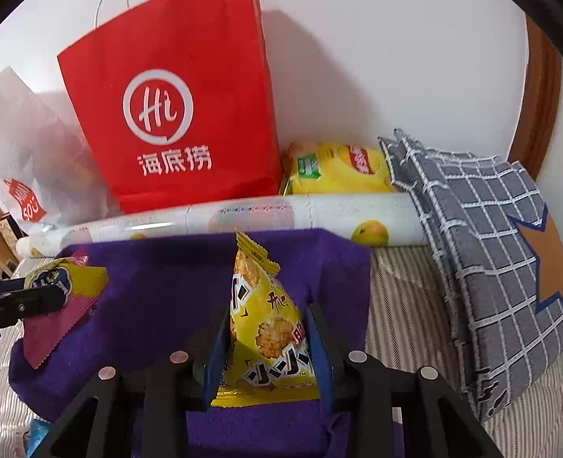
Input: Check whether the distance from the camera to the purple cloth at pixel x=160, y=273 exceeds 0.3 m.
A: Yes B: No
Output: B
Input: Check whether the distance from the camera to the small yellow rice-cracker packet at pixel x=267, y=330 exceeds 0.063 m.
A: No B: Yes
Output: B
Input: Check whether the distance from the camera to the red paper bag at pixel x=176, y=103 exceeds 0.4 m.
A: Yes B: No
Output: B
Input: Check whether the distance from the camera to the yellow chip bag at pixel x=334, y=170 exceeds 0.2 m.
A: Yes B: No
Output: A
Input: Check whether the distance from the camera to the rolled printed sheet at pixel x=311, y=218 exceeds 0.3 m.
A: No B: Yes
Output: A
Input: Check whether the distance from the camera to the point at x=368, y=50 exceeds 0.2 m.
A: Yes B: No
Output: A
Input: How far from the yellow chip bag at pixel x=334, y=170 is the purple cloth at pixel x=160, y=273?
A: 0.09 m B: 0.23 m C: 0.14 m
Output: B
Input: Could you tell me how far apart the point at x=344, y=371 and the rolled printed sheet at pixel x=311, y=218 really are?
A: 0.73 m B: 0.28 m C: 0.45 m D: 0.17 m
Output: D
